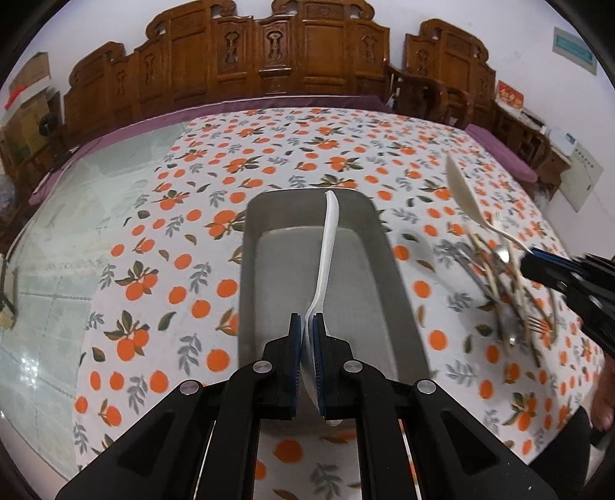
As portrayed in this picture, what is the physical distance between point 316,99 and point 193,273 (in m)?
1.049

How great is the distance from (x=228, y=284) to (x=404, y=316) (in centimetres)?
16.2

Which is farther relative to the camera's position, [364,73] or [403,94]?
[364,73]

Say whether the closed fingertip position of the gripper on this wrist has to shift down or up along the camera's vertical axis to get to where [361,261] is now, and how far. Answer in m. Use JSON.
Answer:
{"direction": "up", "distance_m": 0.035}

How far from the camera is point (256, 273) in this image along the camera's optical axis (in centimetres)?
22.7

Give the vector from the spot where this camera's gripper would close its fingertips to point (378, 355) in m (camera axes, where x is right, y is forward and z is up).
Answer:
(0.061, 0.054, -0.045)

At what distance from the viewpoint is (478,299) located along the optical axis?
21.9 centimetres

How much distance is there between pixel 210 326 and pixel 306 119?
488mm

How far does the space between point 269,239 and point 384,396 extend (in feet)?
0.691

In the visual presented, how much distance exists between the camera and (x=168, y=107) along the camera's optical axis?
36.20 inches

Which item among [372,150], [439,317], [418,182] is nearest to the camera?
[439,317]

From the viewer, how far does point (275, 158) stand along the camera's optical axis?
0.361 m

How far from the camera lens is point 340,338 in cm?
19.4

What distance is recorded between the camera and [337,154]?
37.6 cm

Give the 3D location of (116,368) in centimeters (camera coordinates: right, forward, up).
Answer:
(-18.8, 15.8, -10.5)

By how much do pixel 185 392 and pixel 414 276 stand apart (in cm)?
23.4

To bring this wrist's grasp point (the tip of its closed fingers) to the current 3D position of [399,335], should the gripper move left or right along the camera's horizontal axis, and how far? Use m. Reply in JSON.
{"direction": "right", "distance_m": 0.075}

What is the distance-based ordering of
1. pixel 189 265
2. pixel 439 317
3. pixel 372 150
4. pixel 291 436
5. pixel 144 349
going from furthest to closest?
pixel 372 150, pixel 189 265, pixel 439 317, pixel 144 349, pixel 291 436

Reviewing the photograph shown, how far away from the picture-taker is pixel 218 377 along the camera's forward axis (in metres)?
0.170

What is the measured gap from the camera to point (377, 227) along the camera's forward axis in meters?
0.211

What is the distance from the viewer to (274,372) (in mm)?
78

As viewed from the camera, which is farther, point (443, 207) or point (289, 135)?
point (289, 135)

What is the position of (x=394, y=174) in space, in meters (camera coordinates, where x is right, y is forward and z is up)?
(0.144, 0.350, 0.144)

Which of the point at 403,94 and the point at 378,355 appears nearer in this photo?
the point at 378,355

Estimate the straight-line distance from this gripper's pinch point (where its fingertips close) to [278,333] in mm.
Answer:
73

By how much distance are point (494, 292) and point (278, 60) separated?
50.01 inches

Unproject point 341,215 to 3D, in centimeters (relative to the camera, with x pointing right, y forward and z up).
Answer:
(3.7, 25.1, 5.0)
